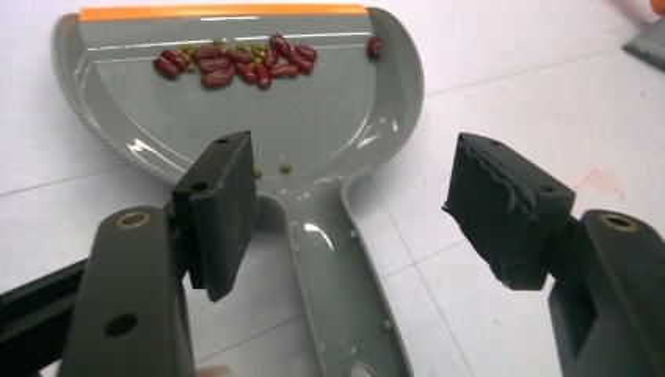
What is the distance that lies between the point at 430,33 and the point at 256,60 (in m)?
0.132

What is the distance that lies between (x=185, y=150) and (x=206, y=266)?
10.6 cm

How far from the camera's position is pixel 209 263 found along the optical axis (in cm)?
7.8

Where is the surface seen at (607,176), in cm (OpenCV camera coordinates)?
(18.1, -0.8, 22.2)

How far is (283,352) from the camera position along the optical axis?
0.453 ft

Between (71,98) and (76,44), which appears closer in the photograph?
(71,98)

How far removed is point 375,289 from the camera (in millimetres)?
155

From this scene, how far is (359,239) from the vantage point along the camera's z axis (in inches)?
6.39

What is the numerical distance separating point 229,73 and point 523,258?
0.172 meters

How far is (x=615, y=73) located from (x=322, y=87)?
0.250m

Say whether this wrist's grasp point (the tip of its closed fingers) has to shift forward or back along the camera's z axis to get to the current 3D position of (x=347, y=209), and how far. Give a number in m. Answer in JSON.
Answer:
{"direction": "forward", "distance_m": 0.060}

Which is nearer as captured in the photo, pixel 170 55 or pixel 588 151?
pixel 170 55

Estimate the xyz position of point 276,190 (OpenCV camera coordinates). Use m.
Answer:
(-0.028, 0.001, 0.169)

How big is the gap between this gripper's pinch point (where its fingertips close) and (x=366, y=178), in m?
0.077

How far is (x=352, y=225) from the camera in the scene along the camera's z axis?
16.5cm

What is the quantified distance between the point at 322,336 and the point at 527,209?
3.97 inches

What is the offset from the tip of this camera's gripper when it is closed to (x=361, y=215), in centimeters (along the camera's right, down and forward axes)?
(1.0, 1.8, 6.6)

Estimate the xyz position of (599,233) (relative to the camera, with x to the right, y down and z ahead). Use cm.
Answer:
(5.2, 0.9, 6.6)

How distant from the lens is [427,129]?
20.8 centimetres

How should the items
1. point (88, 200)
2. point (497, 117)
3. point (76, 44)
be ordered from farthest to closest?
point (497, 117), point (76, 44), point (88, 200)

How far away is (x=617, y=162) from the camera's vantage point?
0.753 ft

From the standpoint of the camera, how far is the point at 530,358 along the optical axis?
0.159 metres

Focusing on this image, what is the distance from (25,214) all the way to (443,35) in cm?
26.7

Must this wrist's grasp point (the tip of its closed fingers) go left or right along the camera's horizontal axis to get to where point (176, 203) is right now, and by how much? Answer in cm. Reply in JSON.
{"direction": "left", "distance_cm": 3.9}

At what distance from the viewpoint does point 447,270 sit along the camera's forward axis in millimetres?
170

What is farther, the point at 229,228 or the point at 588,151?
the point at 588,151

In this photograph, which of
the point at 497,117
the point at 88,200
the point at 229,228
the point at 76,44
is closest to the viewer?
the point at 229,228
